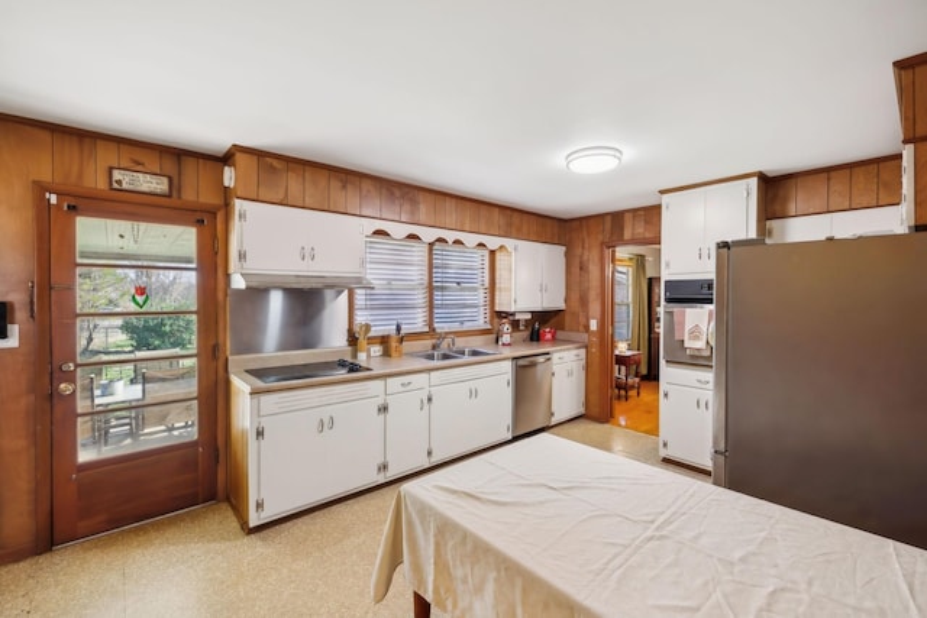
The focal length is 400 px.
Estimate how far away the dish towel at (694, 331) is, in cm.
345.1
